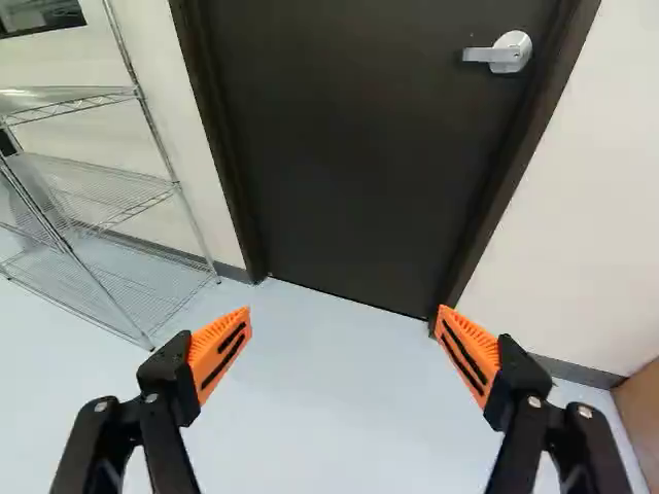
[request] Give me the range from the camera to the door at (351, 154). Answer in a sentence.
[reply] Its depth is about 80.9 cm.
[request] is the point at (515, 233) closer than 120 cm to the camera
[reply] yep
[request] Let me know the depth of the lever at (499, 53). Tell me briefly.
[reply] Around 50.9 cm.
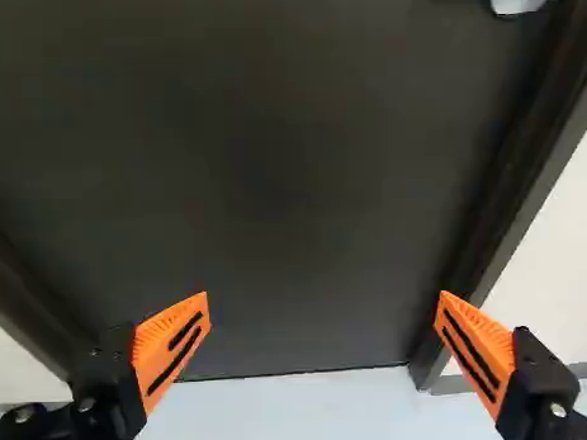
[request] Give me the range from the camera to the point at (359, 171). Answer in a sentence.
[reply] Its depth is about 52.1 cm.
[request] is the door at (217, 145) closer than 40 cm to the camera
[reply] nope
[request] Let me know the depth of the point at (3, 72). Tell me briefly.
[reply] Around 42.6 cm.
